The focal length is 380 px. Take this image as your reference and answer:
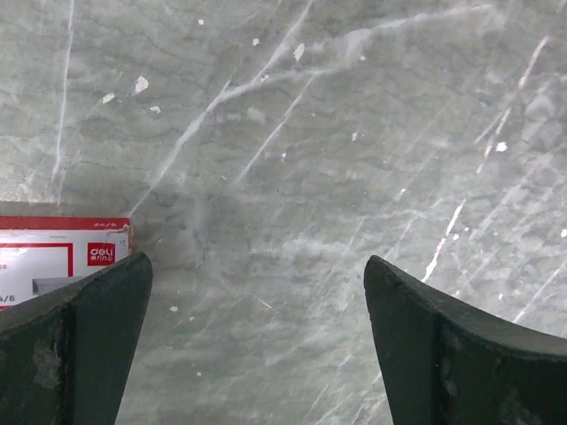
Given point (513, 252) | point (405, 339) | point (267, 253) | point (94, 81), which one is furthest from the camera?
point (513, 252)

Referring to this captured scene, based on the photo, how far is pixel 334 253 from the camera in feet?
0.68

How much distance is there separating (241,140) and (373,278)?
0.08 m

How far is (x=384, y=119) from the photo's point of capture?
0.19m

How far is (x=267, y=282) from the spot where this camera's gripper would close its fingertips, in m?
0.05

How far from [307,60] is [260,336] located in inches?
5.56

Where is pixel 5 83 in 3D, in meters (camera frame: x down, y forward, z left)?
(-0.044, 0.126, 0.095)

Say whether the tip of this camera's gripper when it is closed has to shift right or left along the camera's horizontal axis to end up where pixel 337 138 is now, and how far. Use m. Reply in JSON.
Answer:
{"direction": "right", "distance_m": 0.037}

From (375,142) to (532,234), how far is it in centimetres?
16.0

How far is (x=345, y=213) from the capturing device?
0.20 meters

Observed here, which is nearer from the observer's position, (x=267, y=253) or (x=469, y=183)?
(x=267, y=253)

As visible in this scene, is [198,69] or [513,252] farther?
[513,252]

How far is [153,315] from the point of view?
178 millimetres

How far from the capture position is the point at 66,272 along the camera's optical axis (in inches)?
5.49

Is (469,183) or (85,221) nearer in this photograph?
(85,221)

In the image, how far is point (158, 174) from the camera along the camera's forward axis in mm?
157

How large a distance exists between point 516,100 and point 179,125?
193 millimetres

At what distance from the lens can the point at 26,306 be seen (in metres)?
0.09

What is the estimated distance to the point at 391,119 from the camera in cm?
19.4

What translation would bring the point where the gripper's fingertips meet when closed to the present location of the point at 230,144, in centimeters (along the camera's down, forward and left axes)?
(-4.8, 1.6, 1.2)

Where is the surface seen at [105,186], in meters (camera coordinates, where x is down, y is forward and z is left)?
(-0.010, 0.150, 0.071)

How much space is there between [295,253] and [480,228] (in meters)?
0.13

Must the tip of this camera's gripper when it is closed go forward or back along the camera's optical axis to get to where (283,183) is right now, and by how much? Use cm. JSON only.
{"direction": "forward", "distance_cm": 3.3}

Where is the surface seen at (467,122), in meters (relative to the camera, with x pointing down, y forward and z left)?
(-0.050, 0.214, -0.102)

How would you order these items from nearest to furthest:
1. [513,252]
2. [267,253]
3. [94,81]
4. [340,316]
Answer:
[94,81], [267,253], [340,316], [513,252]

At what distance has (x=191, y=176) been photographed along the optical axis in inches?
6.41

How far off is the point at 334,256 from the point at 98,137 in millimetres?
129
